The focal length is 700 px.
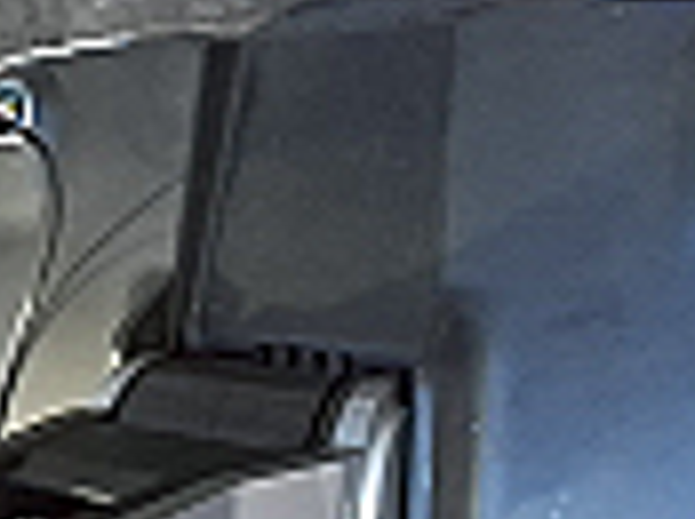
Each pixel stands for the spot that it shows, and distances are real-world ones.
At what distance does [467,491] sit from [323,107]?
245mm

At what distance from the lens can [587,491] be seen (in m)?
0.37

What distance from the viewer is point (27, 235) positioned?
532 millimetres

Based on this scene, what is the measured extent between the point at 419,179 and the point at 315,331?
0.11 metres

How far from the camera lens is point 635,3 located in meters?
0.39

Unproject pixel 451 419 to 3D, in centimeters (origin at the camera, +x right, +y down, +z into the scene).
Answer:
(5.8, 9.0, 39.4)

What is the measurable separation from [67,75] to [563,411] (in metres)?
0.41

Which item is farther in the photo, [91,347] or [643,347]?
[91,347]

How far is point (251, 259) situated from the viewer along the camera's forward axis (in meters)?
0.46

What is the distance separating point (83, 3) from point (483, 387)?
0.74 metres

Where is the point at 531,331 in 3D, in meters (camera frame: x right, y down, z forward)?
(0.102, 0.040, 0.392)

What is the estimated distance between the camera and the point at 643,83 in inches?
14.96

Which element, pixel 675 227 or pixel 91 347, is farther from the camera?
pixel 91 347

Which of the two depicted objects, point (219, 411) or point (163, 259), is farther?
point (163, 259)

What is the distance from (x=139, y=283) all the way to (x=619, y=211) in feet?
1.04

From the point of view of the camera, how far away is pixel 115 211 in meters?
0.50

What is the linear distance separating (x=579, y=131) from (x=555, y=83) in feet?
0.10

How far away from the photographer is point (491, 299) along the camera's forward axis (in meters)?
0.40

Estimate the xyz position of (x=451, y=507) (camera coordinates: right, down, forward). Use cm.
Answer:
(5.7, 13.7, 38.4)

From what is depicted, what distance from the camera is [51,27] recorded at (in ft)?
2.90

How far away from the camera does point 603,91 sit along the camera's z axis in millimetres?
387
